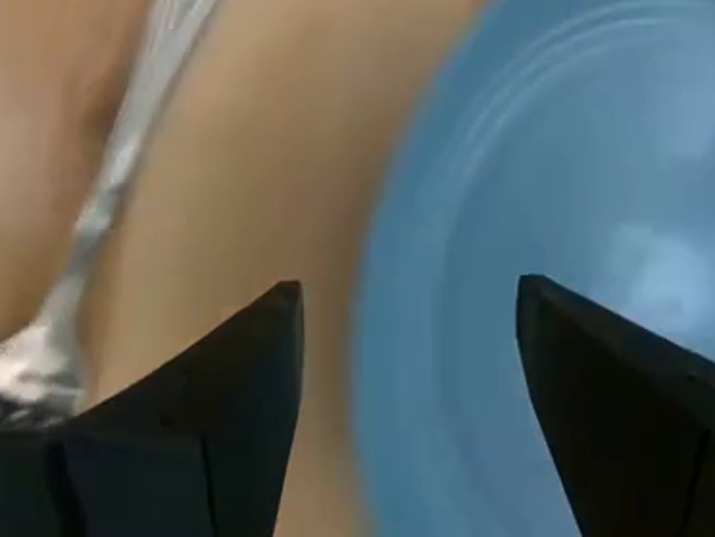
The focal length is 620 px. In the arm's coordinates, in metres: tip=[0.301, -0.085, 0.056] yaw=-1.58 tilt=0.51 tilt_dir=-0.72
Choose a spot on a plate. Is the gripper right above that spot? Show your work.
Plate: pixel (679, 149)
Spot straight below the gripper: (307, 275)
Error right in the picture ≈ 0.124 m
Error up in the picture ≈ 0.037 m
Picture right, in the arm's axes = (cos(yaw), sin(yaw)) = (cos(-1.58), sin(-1.58)) = (-0.009, -1.000)
Picture up, in the arm's axes = (-sin(yaw), cos(yaw)) = (1.000, -0.009)
Move = error right × picture right + error up × picture up = 0.124 × (-0.009, -1.000) + 0.037 × (1.000, -0.009) = (0.036, -0.124) m
Goal = tip + move = (0.301, -0.085) + (0.036, -0.124) = (0.337, -0.209) m
Distance to move = √(0.036² + (-0.124)²) = 0.129 m
Lined up (within 0.02 m)? 0.129 ≥ 0.02, so no
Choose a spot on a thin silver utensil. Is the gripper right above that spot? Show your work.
Thin silver utensil: pixel (25, 385)
Spot straight below the gripper: (307, 275)
Error right in the picture ≈ -0.069 m
Error up in the picture ≈ -0.024 m
Picture right, in the arm's axes = (cos(yaw), sin(yaw)) = (cos(-1.58), sin(-1.58)) = (-0.009, -1.000)
Picture up, in the arm's axes = (-sin(yaw), cos(yaw)) = (1.000, -0.009)
Move = error right × picture right + error up × picture up = -0.069 × (-0.009, -1.000) + (-0.024) × (1.000, -0.009) = (-0.023, 0.069) m
Goal = tip + move = (0.301, -0.085) + (-0.023, 0.069) = (0.278, -0.016) m
Distance to move = √((-0.023)² + 0.069²) = 0.073 m
Lined up (within 0.02 m)? 0.073 ≥ 0.02, so no
